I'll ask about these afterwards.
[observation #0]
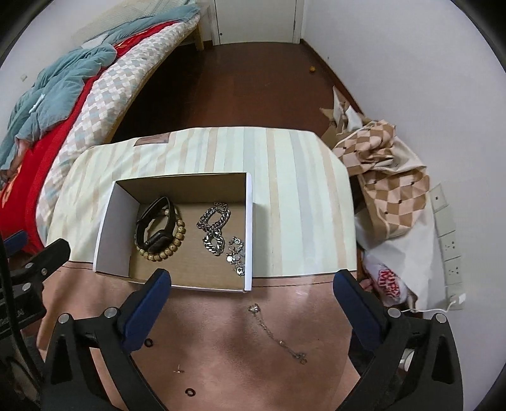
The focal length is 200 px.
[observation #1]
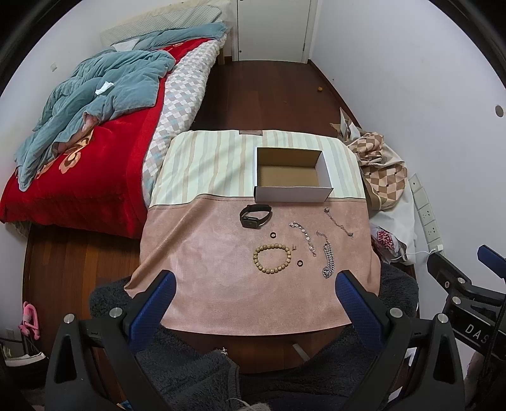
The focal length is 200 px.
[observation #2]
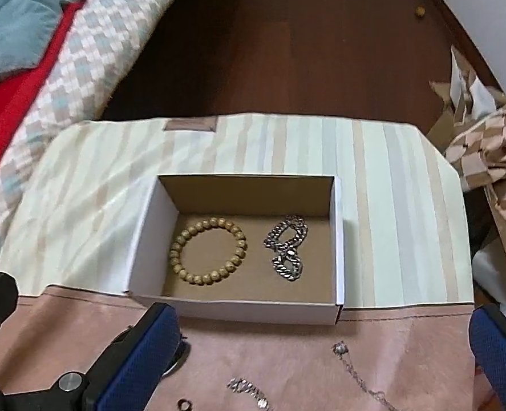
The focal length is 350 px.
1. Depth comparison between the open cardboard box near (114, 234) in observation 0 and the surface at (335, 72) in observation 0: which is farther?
The surface at (335, 72) in observation 0 is further away.
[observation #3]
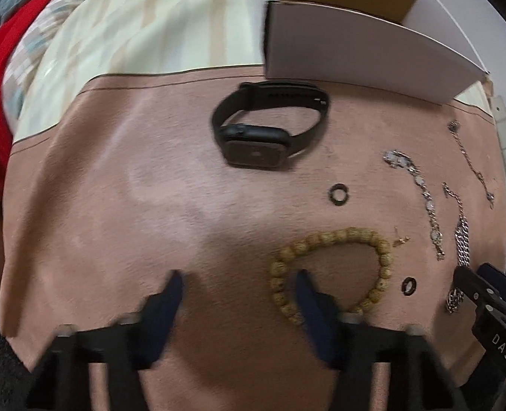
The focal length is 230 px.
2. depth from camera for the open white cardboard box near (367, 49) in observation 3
Estimated at 107 mm.
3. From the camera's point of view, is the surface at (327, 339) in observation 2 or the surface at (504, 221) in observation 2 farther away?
The surface at (504, 221) in observation 2.
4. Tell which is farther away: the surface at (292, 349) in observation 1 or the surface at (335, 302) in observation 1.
Probably the surface at (292, 349) in observation 1.
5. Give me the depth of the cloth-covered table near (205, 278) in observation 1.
About 395 mm.
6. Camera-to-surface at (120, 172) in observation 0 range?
Looks like 290 mm.
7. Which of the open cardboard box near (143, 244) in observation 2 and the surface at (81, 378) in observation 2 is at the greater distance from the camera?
The open cardboard box near (143, 244) in observation 2, I'd say.
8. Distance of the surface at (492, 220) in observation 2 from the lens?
Somewhere near 625 mm.
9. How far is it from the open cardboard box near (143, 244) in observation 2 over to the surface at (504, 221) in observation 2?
Estimated: 606 mm.
